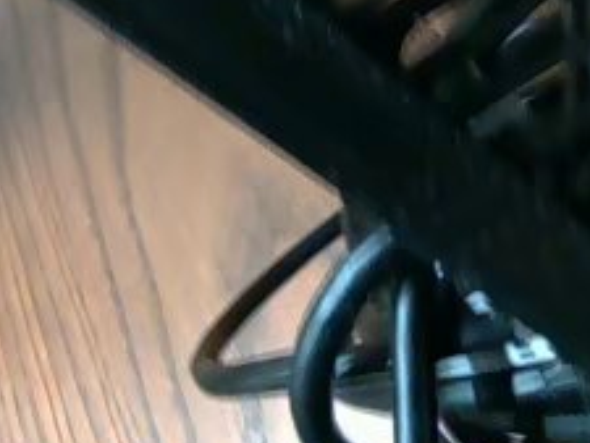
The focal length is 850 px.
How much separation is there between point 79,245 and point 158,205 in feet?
0.105

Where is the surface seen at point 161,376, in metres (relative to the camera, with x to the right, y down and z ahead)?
(-0.033, 0.040, 0.223)

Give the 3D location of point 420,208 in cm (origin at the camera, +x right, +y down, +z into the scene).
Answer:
(0.9, -0.1, 6.1)

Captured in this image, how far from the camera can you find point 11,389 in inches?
10.24

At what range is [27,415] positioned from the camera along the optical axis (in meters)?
0.253

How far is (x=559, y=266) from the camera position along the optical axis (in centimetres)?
6.3

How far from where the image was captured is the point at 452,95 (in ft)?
0.196

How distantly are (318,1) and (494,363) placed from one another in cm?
4.3

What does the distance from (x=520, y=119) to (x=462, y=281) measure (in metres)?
0.013

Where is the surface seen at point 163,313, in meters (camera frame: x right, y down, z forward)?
(-0.033, 0.024, 0.228)

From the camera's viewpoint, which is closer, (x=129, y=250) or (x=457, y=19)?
(x=457, y=19)

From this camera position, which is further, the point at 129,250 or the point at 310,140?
the point at 129,250

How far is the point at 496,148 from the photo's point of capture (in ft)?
0.199

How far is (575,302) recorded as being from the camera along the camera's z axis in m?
0.064

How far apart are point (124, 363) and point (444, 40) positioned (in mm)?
189

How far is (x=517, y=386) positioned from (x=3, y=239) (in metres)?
0.229

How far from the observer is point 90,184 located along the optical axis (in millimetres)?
262

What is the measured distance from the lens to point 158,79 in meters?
0.254

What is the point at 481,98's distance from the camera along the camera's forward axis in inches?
2.35

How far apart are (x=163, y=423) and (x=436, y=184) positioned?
172mm
